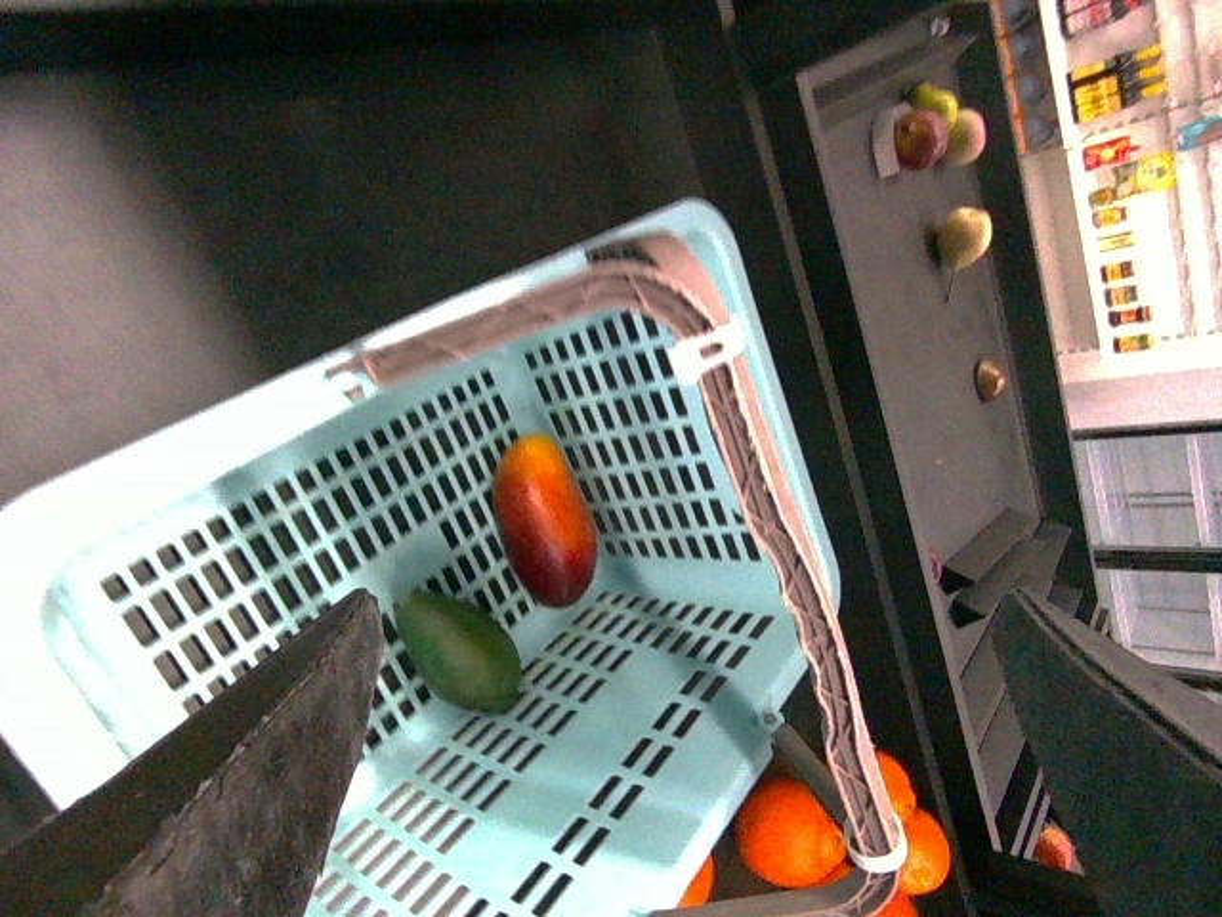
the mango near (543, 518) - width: 6.0 cm
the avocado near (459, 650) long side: 9.4 cm
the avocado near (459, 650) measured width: 5.4 cm
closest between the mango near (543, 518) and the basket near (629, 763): The basket
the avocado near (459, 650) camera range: 45.1 cm
